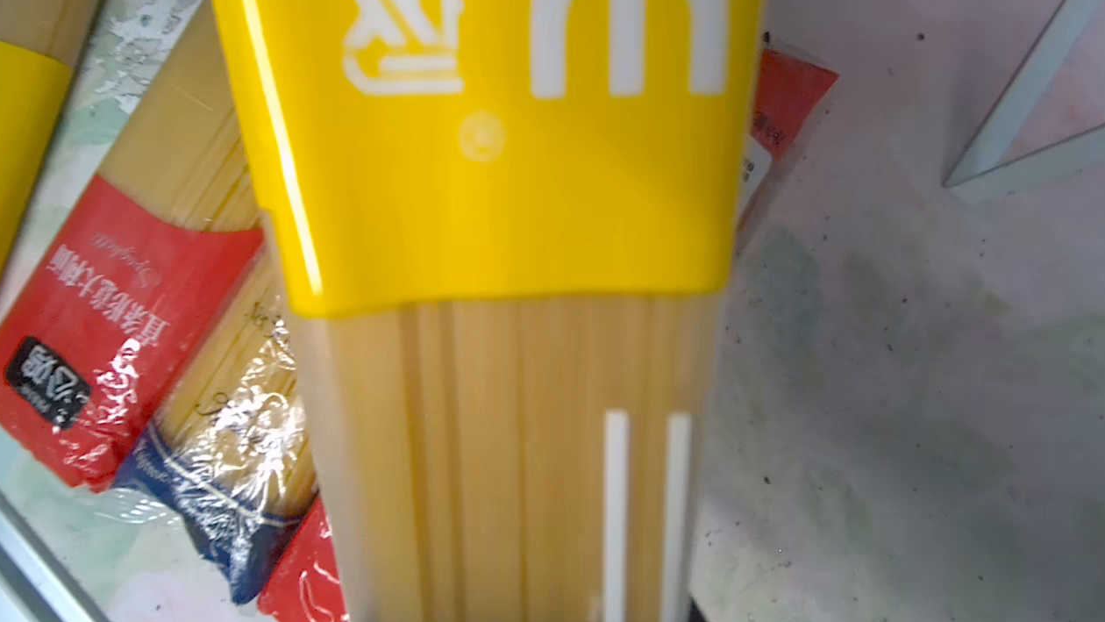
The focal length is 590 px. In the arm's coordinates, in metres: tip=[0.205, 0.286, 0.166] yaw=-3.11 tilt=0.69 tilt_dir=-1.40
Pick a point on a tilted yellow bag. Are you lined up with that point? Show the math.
Tilted yellow bag: at (485, 48)
Where the gripper would land if it went straight down: (555, 442)
Error right in the image ≈ 0.004 m
Error up in the image ≈ 0.053 m
Image right, in the arm's axes = (cos(yaw), sin(yaw)) = (cos(-3.11), sin(-3.11)) = (-1.000, -0.032)
Image up, in the arm's axes = (-sin(yaw), cos(yaw)) = (0.032, -1.000)
Move = error right × image right + error up × image up = 0.004 × (-1.000, -0.032) + 0.053 × (0.032, -1.000) = (-0.002, -0.053) m
New position = tip + move = (0.205, 0.286) + (-0.002, -0.053) = (0.203, 0.233) m
Length of the move = √((-0.002)² + (-0.053)²) = 0.053 m
Lined up (within 0.02 m)? 0.053 ≥ 0.02, so no
